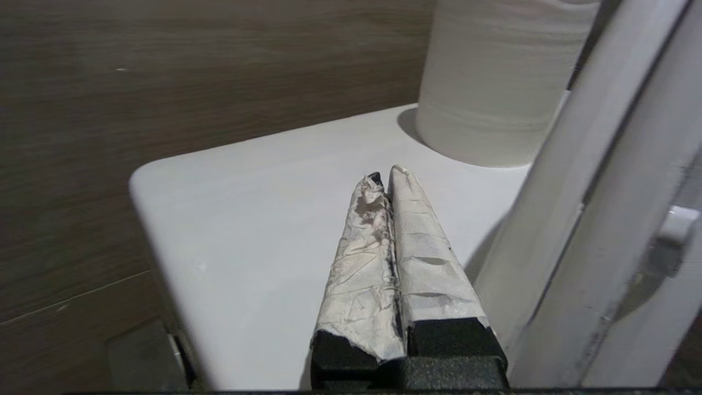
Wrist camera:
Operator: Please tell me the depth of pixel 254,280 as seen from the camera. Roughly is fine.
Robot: About 14 cm
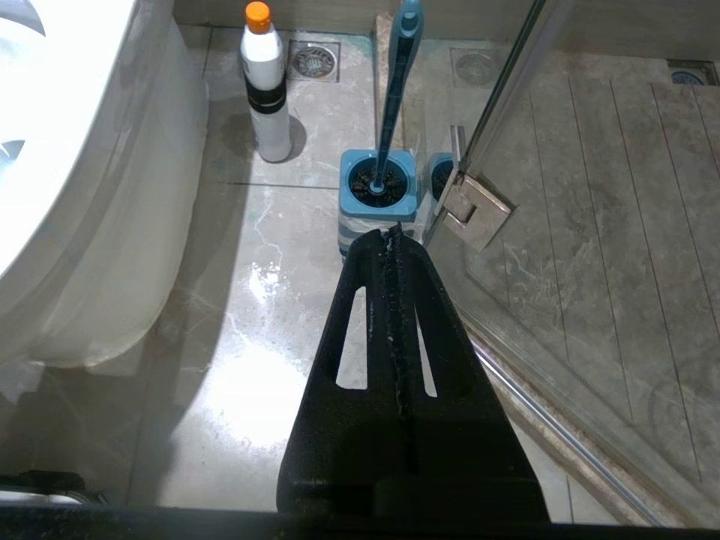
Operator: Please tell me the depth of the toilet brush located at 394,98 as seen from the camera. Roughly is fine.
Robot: About 49 cm
